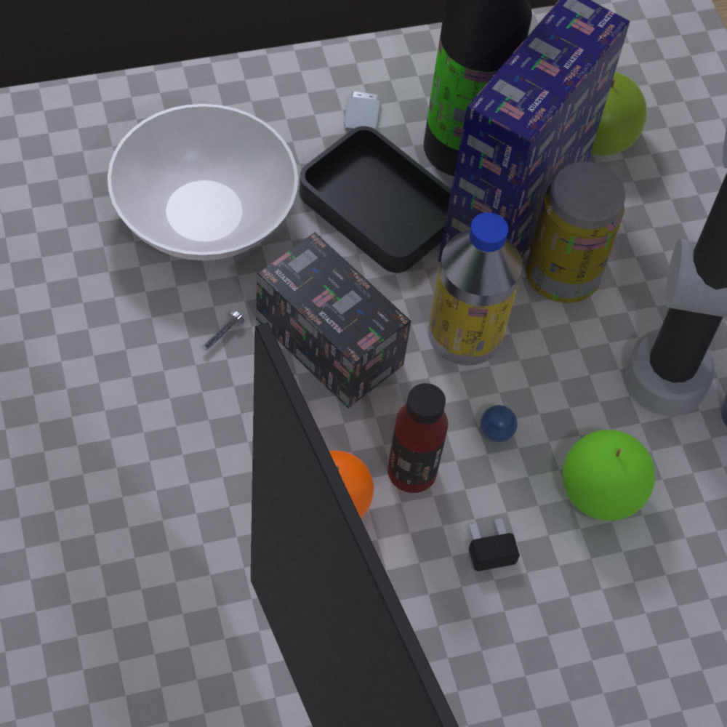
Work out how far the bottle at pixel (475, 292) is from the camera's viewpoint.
The depth is 1.31 m.
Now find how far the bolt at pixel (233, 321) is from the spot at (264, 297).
My estimate is 0.05 m.
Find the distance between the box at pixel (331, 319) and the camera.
1.33 m.
